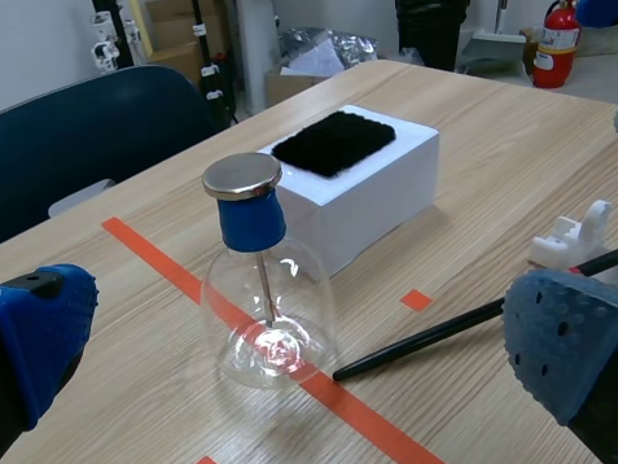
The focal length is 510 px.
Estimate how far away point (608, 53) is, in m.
2.533
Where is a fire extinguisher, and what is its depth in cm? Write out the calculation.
Position in the image: (565, 38)
Endpoints: (540, 36), (576, 46)
Apparent size = √((576 − 540)² + (46 − 36)²) = 37 px
True size ≈ 16.5 cm
Depth = focal length × true size ÷ apparent size = 510 × 16.5 ÷ 37 = 227.4 cm
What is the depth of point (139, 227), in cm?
55.4
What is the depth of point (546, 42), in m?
2.301
